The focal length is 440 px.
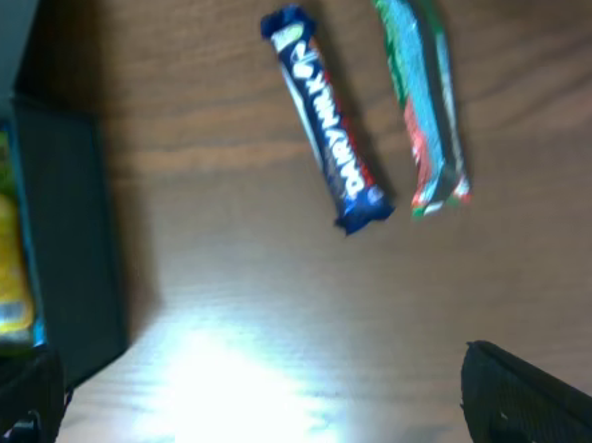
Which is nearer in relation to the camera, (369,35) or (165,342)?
(369,35)

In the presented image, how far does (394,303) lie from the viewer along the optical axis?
289mm

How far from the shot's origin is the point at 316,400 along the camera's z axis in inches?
11.87

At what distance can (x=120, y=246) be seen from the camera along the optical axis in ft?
1.04

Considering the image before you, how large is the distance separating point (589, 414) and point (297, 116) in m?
0.25

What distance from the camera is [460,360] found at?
28.5 cm

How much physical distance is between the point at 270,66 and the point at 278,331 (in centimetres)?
18.2

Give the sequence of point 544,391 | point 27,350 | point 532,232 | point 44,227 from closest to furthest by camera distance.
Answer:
1. point 544,391
2. point 44,227
3. point 532,232
4. point 27,350

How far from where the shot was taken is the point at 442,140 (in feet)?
0.81

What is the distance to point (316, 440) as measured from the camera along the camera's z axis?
11.95 inches

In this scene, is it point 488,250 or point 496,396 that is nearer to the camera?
point 496,396

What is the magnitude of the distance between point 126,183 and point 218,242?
83 mm

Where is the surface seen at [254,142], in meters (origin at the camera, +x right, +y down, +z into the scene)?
(-0.029, -0.054, 0.296)

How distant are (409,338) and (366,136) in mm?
134

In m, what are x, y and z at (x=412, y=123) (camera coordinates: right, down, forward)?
(0.067, -0.058, 0.260)

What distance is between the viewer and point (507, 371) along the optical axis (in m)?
0.08

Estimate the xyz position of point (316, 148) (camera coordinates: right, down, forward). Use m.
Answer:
(0.012, -0.046, 0.276)

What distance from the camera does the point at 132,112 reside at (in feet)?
1.01

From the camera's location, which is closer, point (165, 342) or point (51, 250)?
point (51, 250)

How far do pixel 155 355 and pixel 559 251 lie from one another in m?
0.28

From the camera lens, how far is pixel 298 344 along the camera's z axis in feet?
0.99

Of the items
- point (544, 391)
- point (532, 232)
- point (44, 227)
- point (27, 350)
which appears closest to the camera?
point (544, 391)

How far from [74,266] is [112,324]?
58 mm
